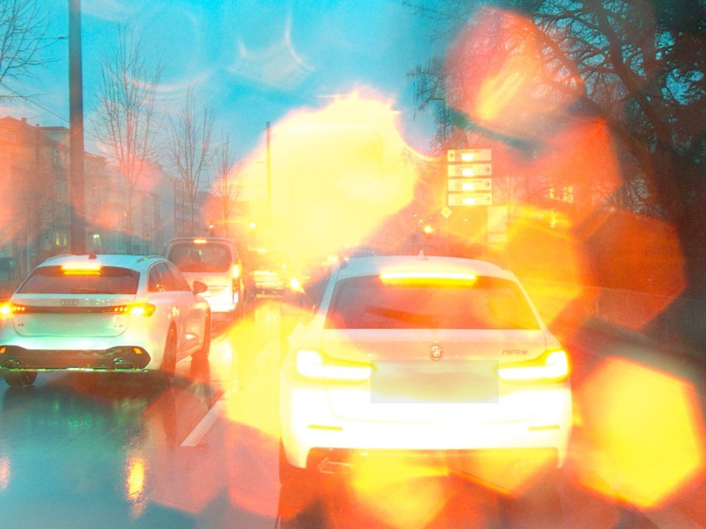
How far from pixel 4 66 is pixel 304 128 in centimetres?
1110

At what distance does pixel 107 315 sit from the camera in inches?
380

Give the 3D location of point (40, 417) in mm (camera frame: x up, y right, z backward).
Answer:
(-1494, -3187, -9461)

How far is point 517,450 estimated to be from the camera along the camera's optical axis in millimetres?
5039

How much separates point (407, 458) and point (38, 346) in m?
5.66

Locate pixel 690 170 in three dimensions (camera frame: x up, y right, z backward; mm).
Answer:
(1529, 5759, -15537)

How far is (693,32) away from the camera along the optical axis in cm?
1488

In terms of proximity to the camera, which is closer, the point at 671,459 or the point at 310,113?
the point at 671,459

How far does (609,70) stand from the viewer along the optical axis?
22.8 metres

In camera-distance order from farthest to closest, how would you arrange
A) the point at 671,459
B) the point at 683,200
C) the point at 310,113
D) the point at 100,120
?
1. the point at 100,120
2. the point at 683,200
3. the point at 310,113
4. the point at 671,459

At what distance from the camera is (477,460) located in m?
5.13

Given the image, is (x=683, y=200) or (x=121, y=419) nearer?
(x=121, y=419)

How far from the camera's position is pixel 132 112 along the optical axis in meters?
25.1

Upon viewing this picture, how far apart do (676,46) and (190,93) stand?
2280 centimetres

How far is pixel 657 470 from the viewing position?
16.2 ft

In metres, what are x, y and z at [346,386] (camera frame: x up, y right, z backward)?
(-0.65, -0.04, -5.17)

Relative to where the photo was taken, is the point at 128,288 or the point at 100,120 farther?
the point at 100,120

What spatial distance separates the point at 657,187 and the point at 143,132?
14725mm

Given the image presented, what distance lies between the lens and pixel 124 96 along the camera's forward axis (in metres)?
25.3

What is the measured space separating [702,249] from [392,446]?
1246cm

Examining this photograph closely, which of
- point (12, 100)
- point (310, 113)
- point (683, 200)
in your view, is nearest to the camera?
point (310, 113)

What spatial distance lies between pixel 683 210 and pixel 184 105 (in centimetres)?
2325

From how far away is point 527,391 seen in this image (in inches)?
204
